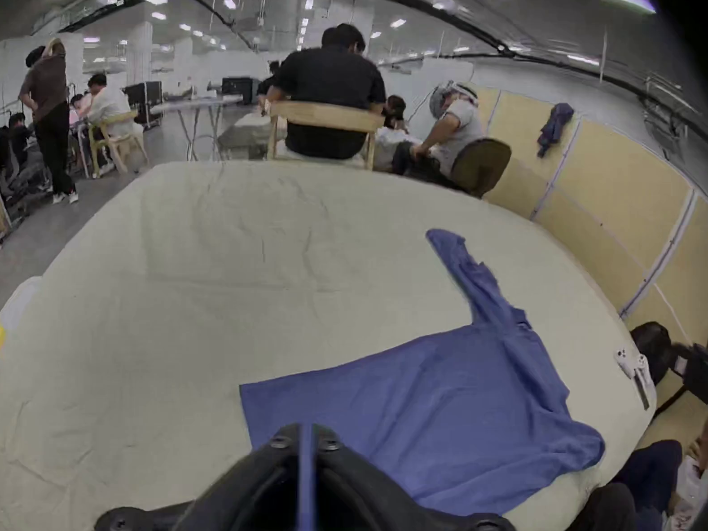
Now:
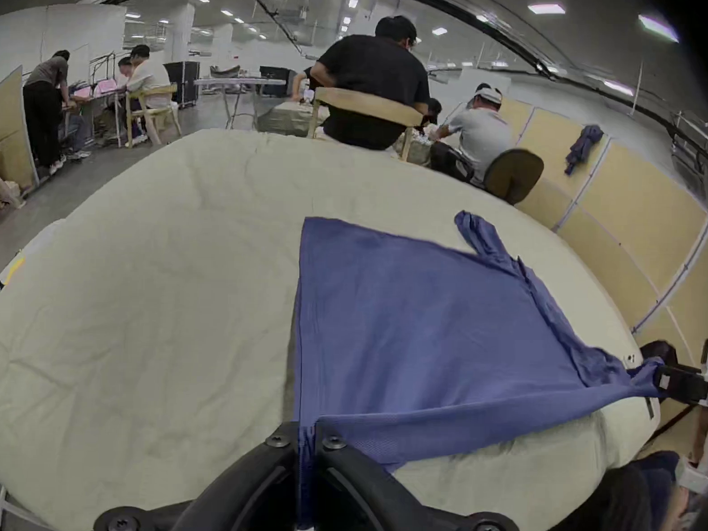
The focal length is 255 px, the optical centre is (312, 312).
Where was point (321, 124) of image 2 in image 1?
[282, 137]
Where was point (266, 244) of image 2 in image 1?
[214, 319]
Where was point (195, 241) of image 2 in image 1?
[146, 324]
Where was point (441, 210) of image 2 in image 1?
[410, 226]
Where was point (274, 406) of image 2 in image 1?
hidden
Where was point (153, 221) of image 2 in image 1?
[106, 300]
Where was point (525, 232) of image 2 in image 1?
[501, 236]
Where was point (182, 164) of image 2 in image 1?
[133, 217]
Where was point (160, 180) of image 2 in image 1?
[111, 242]
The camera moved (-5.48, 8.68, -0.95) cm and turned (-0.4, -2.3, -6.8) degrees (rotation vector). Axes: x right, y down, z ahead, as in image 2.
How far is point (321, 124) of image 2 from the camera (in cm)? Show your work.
Match in image 1: (282, 137)
Lens distortion: too large to triangulate
Depth ≈ 109.2 cm
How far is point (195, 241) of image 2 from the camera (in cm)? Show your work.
Match in image 1: (146, 324)
Lens distortion: too large to triangulate
Depth ≈ 32.5 cm
